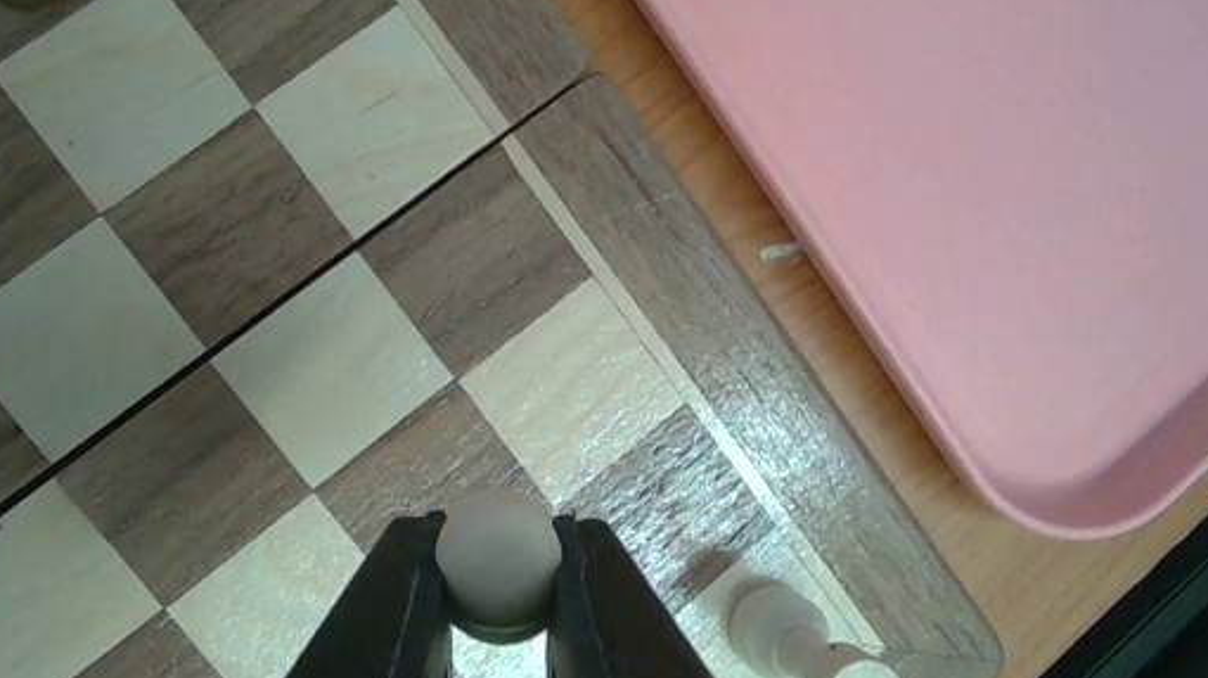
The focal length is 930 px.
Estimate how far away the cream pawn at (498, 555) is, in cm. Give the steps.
True size ≈ 1.3 cm
Opposite edges: (481, 491), (521, 638)
Size in pixels = √((521 − 481)² + (638 − 491)²) = 152 px
Depth = focal length × true size / size in pixels = 930 × 1.3 / 152 = 8.0 cm
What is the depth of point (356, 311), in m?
0.159
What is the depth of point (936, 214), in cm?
20.3
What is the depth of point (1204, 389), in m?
0.212
